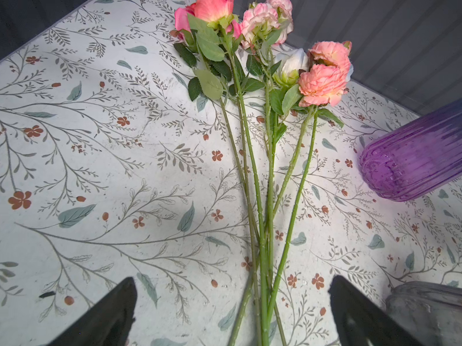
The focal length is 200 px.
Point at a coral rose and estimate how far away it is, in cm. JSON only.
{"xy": [323, 82], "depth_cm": 28.5}
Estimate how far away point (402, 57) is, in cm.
44.3
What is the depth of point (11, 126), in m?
0.22
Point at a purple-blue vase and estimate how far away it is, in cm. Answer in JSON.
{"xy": [444, 144], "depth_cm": 24.3}
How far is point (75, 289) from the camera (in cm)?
17.6
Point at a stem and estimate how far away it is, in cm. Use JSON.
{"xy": [313, 110], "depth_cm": 33.2}
